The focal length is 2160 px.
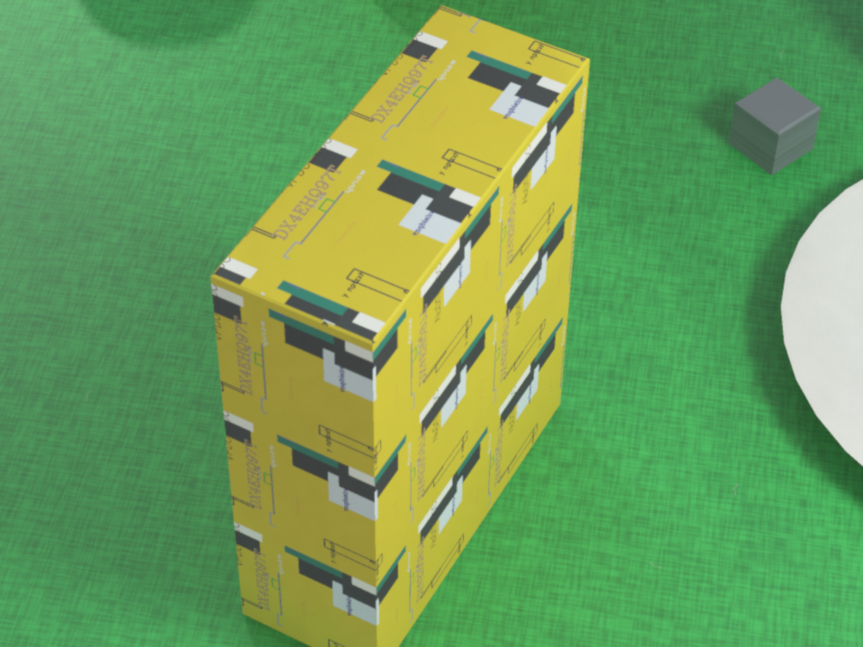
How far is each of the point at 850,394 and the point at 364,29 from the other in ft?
1.095

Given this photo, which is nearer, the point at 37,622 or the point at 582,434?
the point at 37,622

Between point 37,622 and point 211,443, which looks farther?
point 211,443

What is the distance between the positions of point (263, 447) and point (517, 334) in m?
0.123

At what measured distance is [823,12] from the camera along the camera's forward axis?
1.125 m

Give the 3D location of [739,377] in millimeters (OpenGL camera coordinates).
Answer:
(136, -24, -957)

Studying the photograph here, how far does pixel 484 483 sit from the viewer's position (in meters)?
0.884

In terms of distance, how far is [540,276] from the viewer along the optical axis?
2.773ft

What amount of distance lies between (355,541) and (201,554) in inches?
4.79

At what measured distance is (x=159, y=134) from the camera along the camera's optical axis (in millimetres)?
1058

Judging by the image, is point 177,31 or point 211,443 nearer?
point 211,443

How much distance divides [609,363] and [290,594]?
201mm

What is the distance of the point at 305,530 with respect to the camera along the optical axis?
2.632 ft

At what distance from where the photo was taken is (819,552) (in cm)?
89.4

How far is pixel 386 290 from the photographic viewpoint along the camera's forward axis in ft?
2.354

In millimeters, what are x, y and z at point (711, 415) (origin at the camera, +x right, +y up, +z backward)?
(122, -40, -943)

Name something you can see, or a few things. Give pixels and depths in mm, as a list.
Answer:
- block (774, 126): 1024 mm

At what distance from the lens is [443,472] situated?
827 mm
